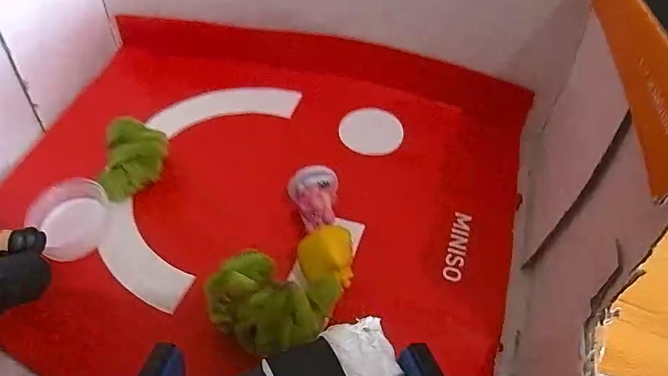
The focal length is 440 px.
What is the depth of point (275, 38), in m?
0.23
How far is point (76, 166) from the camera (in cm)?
21.1
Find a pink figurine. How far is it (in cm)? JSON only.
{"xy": [313, 188], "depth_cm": 17.6}
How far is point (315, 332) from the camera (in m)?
0.14
